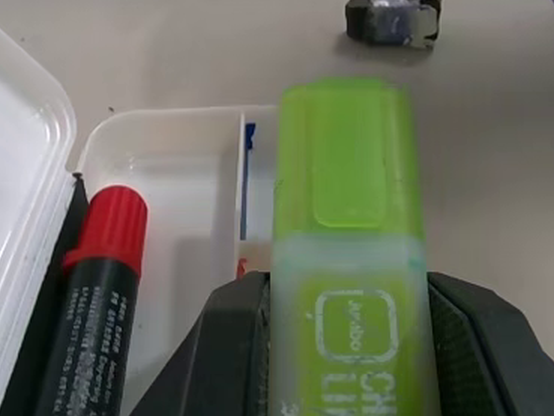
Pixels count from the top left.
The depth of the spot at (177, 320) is 0.16m.
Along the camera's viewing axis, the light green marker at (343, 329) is 0.08m out.
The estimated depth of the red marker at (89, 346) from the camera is 0.13m.
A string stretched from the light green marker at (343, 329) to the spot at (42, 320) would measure 0.09m.
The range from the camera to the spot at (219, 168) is 0.20m.
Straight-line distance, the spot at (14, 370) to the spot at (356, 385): 0.09m.
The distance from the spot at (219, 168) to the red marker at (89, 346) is 0.08m.
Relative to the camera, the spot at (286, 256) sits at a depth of 0.09m.
